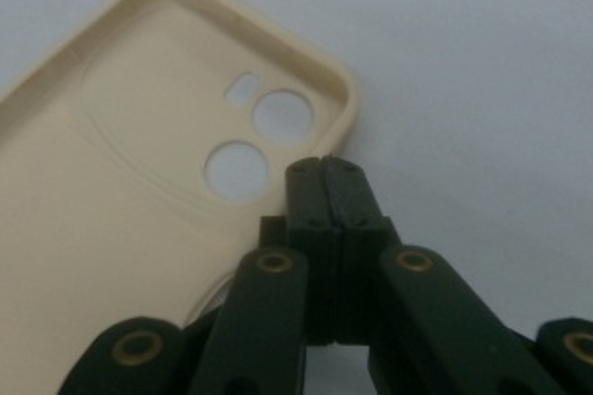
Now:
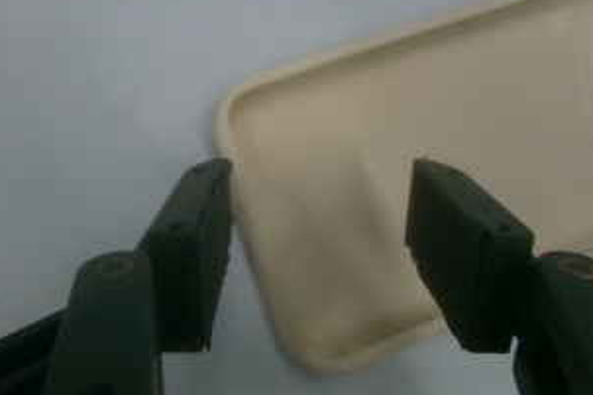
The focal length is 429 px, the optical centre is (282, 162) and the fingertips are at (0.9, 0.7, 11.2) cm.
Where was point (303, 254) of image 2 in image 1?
out of view
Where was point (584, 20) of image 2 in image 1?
[84, 98]
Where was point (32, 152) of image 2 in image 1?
out of view
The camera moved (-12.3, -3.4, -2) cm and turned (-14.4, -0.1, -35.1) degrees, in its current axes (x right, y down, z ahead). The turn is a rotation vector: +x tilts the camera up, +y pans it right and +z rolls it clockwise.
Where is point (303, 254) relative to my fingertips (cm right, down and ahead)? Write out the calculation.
In image 1: out of view, so can't triangulate
Estimated depth: about 12.4 cm
Right of the camera = (x - centre x) * depth / focal length = (303 - 282) * 12.4 / 429 = 0.6 cm
Down from the camera = (y - centre y) * depth / focal length = (254 - 162) * 12.4 / 429 = 2.7 cm
From the fingertips = (right, down, depth) - fingertips = (0.6, 2.7, 12.4) - (0.9, 0.7, 11.2) = (-0.3, 2.0, 1.2) cm
Would closing now pinch that exact spot? no
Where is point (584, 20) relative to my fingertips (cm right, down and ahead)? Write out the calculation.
In image 1: (84, 98)
Lens distortion: small
With the camera's turn undone = (84, 98) rotated by (14.4, 0.1, 35.1) degrees = (179, -130)
Shift in x = 179 - 584 = -405 px
Pixels from centre = 179 - 282 = -103 px
Depth = (focal length * move right - pixels from centre * move ahead) / shift = (429 * (-12.3) - (-103) * (-2)) / (-405) = (-5276.7 - 206) / (-405) = -5482.7 / (-405) = 13.5 cm
Right of the camera: about 9.6 cm
Down from the camera: about -4.6 cm
From the fingertips = (right, down, depth) - fingertips = (9.6, -4.6, 13.5) - (0.9, 0.7, 11.2) = (8.7, -5.3, 2.3) cm
Would closing now pinch that exact spot? no
